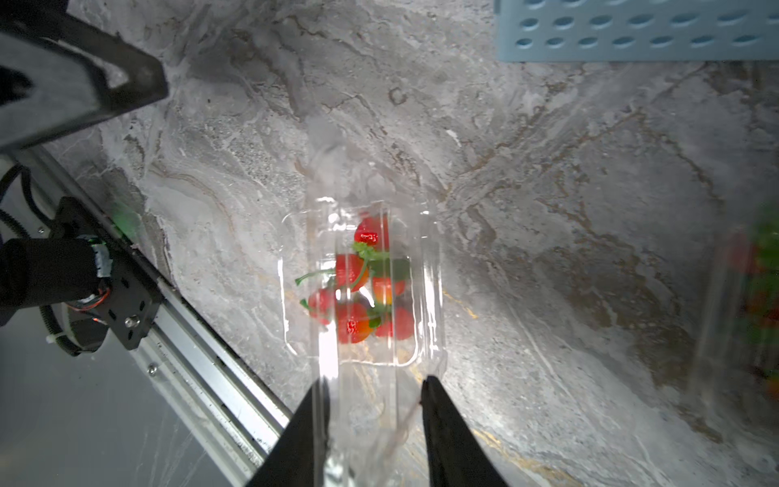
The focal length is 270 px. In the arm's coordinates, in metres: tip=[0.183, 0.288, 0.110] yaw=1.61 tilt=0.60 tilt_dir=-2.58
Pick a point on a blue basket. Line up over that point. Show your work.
Blue basket: at (545, 29)
Where the gripper would land: (428, 324)
Offset right in the image ≈ 0.066 m
Offset up in the image ≈ 0.153 m
Image right, in the arm's axes = (cos(yaw), sin(yaw)) = (cos(1.61), sin(1.61)) = (-0.039, 0.999)
Image up, in the arm's axes = (-sin(yaw), cos(yaw)) = (-0.999, -0.039)
Move = offset right × image right + offset up × image up = 0.066 × (-0.039, 0.999) + 0.153 × (-0.999, -0.039) = (-0.155, 0.060) m
Target = tip + move = (0.183, 0.288) + (-0.155, 0.060) = (0.028, 0.348) m
Distance to move = √((-0.155)² + 0.060²) = 0.166 m
Lined up before the move (within 0.02 m)? 0.166 ≥ 0.02, so no
